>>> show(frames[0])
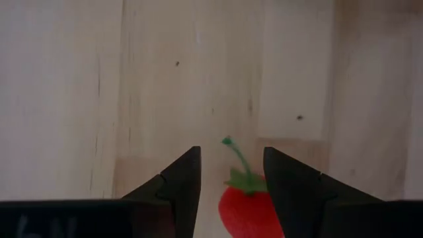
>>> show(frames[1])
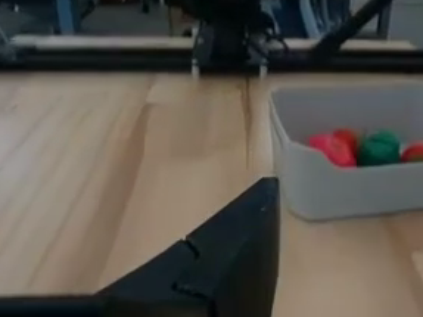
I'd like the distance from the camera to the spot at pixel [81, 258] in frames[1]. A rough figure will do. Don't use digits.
Seventeen inches

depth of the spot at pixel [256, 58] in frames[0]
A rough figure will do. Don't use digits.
Six inches

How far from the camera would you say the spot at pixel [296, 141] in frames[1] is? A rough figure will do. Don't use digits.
Twenty-one inches

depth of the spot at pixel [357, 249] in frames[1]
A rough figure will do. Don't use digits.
Sixteen inches

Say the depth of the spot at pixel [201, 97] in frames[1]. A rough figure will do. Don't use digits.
Twenty-eight inches

